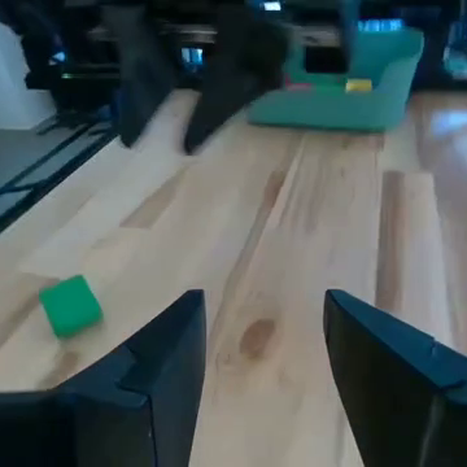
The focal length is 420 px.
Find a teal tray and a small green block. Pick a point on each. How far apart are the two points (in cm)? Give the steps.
Teal tray: pixel (328, 108), depth ≈ 45.9 cm
Small green block: pixel (69, 299), depth ≈ 26.4 cm
Offset in the image plane ≈ 27.4 cm
Depth offset = 45.9 − 26.4 = 19.5 cm
Total distance = √(offset in the image plane² + depth offset²) = √(27.4² + 19.5²) = 33.6 cm
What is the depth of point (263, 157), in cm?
43.8
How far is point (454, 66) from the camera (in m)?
0.544
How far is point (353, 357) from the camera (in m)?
0.087
